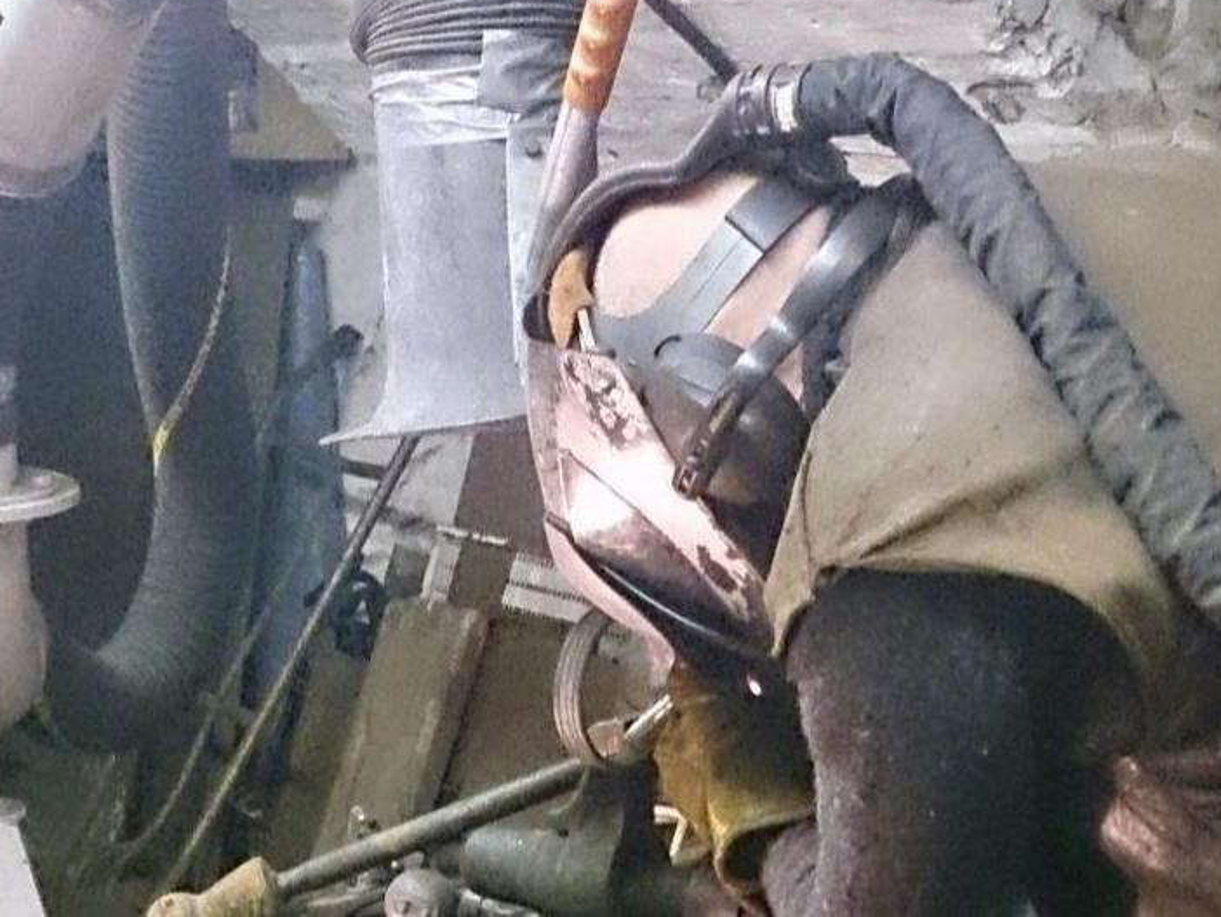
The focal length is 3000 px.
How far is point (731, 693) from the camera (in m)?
1.977
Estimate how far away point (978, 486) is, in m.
1.623
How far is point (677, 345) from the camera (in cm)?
176.9
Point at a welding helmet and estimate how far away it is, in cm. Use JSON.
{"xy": [684, 402], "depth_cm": 175.9}
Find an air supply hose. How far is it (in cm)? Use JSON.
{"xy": [167, 378], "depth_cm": 306.7}
